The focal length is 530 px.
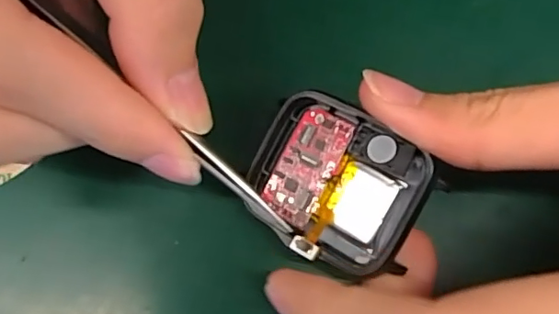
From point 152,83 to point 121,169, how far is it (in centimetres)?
3.6

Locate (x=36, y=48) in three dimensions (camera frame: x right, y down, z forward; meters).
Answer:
(-0.049, -0.022, 0.106)

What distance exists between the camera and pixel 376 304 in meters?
0.10

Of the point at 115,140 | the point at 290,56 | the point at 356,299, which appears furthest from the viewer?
the point at 290,56

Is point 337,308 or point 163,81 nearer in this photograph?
point 337,308

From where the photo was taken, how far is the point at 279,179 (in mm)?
140

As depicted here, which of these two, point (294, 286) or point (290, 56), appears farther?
point (290, 56)

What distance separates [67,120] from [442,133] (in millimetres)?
81

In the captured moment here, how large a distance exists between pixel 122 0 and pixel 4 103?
33 mm

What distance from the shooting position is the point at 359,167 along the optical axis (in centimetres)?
13.3

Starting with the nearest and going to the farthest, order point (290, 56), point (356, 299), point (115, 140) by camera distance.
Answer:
point (356, 299) < point (115, 140) < point (290, 56)

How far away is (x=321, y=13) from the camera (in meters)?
0.18

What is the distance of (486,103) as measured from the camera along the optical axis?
0.12 m

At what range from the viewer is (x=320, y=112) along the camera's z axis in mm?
140

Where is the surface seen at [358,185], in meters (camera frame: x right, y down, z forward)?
(0.020, 0.007, 0.132)

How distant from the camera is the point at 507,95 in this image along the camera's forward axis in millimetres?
116

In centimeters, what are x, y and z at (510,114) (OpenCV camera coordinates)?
(4.9, -0.9, 11.4)

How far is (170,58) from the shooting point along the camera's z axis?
122 millimetres

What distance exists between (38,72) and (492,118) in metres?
0.10

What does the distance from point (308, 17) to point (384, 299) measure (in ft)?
0.36

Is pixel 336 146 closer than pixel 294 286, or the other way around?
pixel 294 286

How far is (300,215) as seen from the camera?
0.14m
